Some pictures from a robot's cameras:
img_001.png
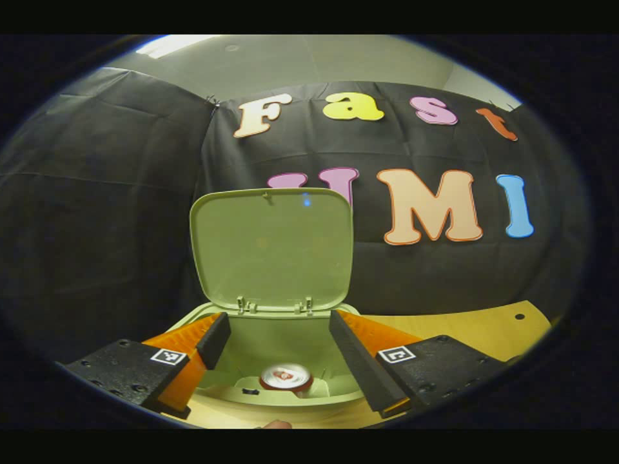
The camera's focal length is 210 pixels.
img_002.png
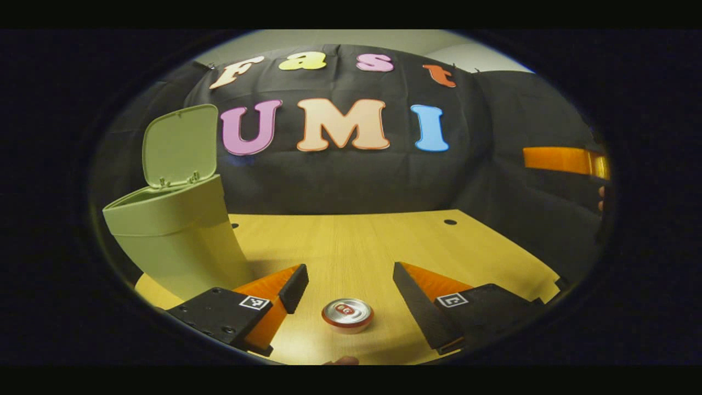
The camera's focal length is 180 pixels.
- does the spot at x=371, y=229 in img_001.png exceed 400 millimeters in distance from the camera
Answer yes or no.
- Yes
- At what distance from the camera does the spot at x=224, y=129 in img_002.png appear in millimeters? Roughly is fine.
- 557 millimeters
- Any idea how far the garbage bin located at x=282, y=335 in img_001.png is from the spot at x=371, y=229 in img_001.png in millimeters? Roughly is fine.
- 471 millimeters
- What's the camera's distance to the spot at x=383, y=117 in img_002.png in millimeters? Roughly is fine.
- 601 millimeters
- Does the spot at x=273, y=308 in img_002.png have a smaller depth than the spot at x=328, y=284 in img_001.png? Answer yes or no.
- Yes
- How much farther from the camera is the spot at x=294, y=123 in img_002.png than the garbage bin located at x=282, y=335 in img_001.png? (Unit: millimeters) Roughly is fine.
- 342 millimeters
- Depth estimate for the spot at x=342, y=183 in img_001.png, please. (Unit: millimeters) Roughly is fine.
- 629 millimeters
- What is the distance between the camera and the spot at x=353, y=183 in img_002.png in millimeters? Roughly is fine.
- 697 millimeters
